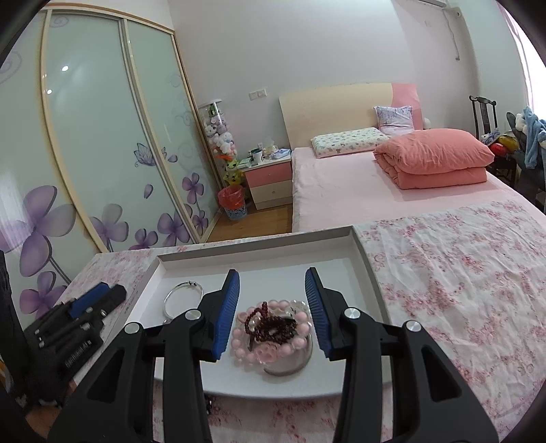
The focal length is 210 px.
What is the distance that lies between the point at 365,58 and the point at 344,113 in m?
0.706

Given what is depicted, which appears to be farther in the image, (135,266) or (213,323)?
(135,266)

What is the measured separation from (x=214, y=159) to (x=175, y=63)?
122.3 cm

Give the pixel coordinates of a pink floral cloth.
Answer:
(461, 293)

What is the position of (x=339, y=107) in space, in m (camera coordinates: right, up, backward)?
(0.647, 1.104, -1.749)

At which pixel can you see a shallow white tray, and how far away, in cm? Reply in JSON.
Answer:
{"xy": [365, 259], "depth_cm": 22.0}

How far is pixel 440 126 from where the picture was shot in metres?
1.678

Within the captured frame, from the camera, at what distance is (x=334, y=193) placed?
43.05 inches

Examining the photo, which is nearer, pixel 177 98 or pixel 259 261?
pixel 259 261

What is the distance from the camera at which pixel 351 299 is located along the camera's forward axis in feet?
0.688

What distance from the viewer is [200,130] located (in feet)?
6.613

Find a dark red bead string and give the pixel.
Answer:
(271, 322)

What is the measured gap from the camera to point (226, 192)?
2.072 m

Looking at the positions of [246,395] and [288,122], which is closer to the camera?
[246,395]

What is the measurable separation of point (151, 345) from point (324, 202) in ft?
3.410

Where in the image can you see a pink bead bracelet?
(300, 341)

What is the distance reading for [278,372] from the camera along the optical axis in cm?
15.3

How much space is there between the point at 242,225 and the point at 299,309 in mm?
1795

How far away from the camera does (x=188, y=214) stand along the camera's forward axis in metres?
1.668

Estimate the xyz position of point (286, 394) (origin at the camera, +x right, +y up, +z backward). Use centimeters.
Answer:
(1.2, -15.2, -13.7)

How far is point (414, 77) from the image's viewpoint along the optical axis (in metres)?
1.469
